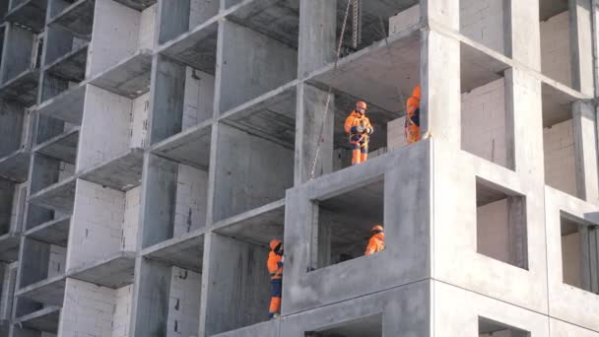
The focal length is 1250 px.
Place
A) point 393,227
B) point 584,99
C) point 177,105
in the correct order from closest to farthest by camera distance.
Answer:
1. point 393,227
2. point 584,99
3. point 177,105

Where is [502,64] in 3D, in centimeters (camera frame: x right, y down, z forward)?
(492, -251, 3016)

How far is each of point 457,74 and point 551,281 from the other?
526 cm

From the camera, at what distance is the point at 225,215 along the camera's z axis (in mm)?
34281

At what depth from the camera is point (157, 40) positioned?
38.8 metres

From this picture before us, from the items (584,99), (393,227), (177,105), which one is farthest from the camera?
(177,105)

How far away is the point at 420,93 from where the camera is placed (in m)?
28.9

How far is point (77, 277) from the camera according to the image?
39625 millimetres

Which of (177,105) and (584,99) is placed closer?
(584,99)

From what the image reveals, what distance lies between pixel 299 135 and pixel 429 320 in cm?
762

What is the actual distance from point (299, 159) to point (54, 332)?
58.4 ft

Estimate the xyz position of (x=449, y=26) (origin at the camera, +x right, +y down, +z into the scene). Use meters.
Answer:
(3.54, -3.35, 29.39)

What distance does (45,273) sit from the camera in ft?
150

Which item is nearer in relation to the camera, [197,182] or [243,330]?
[243,330]

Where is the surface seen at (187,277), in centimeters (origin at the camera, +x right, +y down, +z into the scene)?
(-339, 331, 3788)

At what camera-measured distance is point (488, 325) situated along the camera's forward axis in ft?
92.2

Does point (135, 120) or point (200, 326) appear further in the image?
point (135, 120)

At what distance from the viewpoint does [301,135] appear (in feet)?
103

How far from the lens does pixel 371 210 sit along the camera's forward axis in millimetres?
31312

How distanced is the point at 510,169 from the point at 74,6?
70.2 ft

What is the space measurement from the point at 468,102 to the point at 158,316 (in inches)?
451

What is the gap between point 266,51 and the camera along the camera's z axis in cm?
3653

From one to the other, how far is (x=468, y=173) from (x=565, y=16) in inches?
321
